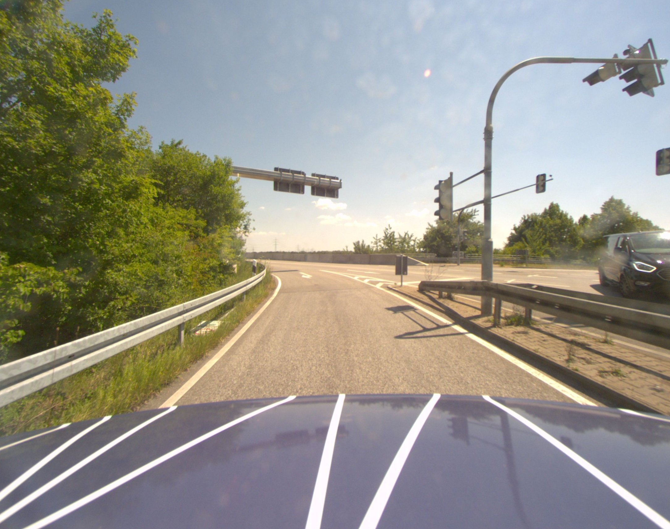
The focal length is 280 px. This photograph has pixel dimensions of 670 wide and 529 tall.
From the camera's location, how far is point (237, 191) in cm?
1465

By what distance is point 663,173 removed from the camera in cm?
1387

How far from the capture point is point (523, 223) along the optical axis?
35.2 meters

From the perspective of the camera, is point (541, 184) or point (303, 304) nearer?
point (303, 304)

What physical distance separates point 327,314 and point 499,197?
2139 cm

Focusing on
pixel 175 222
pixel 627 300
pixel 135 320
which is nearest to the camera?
pixel 135 320

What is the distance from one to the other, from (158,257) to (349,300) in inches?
219

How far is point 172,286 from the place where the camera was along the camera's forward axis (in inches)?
286

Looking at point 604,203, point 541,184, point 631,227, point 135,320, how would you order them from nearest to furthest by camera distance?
point 135,320 → point 541,184 → point 631,227 → point 604,203

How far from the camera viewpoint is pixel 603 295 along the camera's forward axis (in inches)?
357

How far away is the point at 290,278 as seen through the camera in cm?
1799

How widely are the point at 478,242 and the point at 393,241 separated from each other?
10.2 m

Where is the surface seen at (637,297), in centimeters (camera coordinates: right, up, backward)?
(943, -103, -852)

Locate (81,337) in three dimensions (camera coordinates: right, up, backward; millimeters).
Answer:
(-3736, -1064, -4273)

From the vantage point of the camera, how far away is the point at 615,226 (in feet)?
101

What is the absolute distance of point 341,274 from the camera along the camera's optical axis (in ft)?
63.6

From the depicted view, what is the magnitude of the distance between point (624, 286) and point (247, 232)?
16.1m

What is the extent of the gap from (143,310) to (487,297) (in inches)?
270

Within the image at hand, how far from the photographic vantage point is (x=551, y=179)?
18758mm

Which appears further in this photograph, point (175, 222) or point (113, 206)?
point (175, 222)

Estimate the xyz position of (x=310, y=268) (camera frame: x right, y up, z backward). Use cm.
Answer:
(-224, -40, -2628)

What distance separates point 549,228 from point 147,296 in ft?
138

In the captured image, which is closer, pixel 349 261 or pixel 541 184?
pixel 541 184
